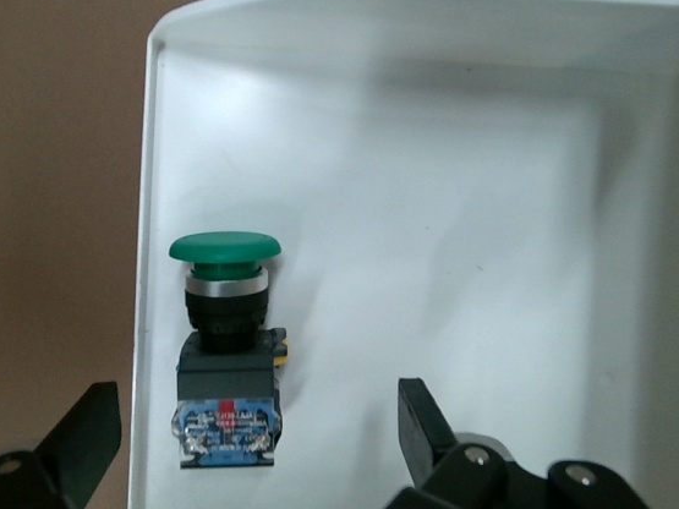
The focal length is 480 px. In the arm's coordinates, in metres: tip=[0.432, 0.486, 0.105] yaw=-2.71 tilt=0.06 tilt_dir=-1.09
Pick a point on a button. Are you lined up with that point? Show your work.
Button: pixel (223, 344)
Spot straight below the gripper: (262, 365)
Error right in the picture ≈ -0.016 m
Error up in the picture ≈ 0.008 m
Picture right, in the arm's axes = (cos(yaw), sin(yaw)) = (cos(-2.71), sin(-2.71)) = (-0.908, -0.418)
Picture up, in the arm's axes = (-sin(yaw), cos(yaw)) = (0.418, -0.908)
Move = error right × picture right + error up × picture up = -0.016 × (-0.908, -0.418) + 0.008 × (0.418, -0.908) = (0.018, -0.001) m
New position = tip + move = (0.432, 0.486) + (0.018, -0.001) = (0.450, 0.485) m
Distance to move = √(0.018² + (-0.001)²) = 0.018 m
Lined up (within 0.02 m)? 0.018 < 0.02, so yes
